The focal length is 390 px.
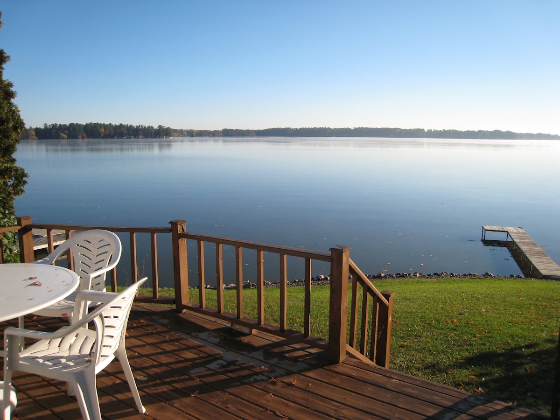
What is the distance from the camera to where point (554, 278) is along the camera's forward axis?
13617 mm

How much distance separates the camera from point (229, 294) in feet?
30.9

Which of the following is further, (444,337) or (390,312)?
(444,337)

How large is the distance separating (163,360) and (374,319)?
209 cm

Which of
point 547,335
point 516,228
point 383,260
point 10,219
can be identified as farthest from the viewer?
point 516,228

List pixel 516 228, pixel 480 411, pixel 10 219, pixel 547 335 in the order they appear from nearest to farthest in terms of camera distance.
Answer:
pixel 480 411, pixel 547 335, pixel 10 219, pixel 516 228

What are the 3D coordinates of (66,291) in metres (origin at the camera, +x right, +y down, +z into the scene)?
(-1.47, 0.56, 2.67)

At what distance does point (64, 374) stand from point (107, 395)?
0.84 m

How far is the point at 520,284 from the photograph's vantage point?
1202 centimetres

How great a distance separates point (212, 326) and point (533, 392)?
3498mm

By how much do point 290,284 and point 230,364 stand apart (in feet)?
29.6

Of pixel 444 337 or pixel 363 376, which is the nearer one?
pixel 363 376

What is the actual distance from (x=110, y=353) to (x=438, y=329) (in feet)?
18.5

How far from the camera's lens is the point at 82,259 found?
12.4 ft

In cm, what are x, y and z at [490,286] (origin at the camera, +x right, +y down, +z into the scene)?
(611, 223, 1125)

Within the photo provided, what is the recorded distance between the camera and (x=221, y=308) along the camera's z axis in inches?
169

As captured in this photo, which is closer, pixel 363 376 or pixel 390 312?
pixel 363 376

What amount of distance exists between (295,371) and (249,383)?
16.5 inches

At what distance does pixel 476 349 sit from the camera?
5.57 m

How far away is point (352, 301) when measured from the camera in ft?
12.1

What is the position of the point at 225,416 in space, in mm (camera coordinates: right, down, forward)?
(-386, 1452, 2727)

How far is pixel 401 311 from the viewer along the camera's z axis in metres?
7.74

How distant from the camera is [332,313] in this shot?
347 centimetres
